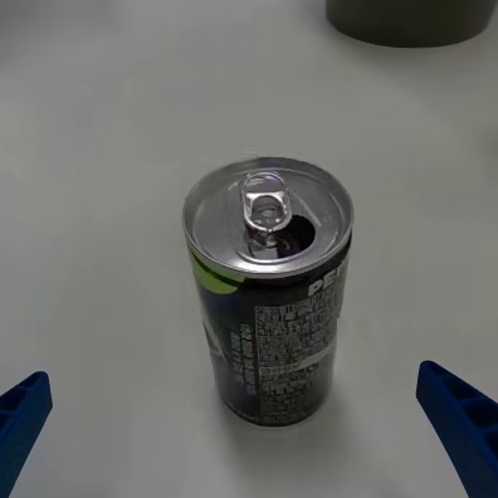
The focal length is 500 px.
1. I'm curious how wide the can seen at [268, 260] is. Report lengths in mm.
45 mm, roughly.
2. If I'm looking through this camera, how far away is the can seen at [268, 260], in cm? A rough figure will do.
Somewhere near 14 cm.
